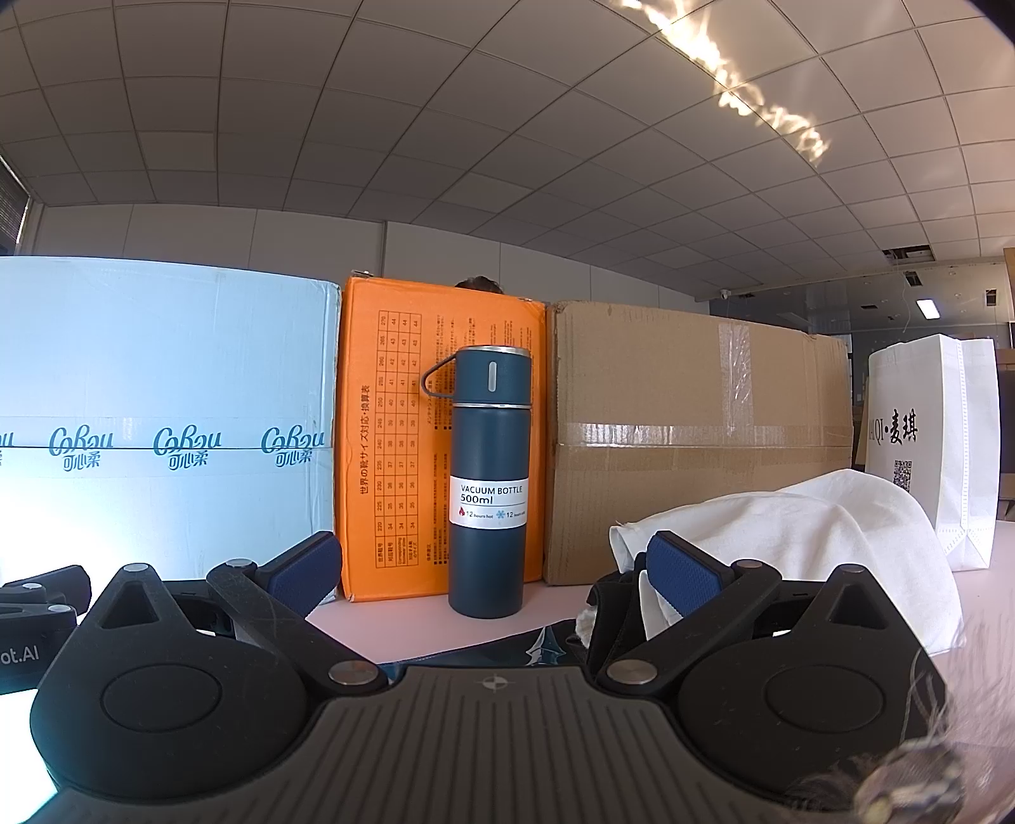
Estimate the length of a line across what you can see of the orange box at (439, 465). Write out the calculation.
True size ≈ 28.7 cm
Endpoints: (435, 594), (445, 286)
Size in pixels = √((445 − 435)² + (594 − 286)²) = 308 px
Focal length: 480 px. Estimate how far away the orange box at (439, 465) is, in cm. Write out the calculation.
Depth = focal length × true size / size in pixels = 480 × 28.7 / 308 = 44.7 cm
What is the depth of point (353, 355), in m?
0.389
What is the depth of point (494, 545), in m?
0.374
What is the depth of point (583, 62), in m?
1.792
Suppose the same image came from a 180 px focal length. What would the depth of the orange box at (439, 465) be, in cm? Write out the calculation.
Depth = focal length × true size / size in pixels = 180 × 28.7 / 308 = 16.8 cm
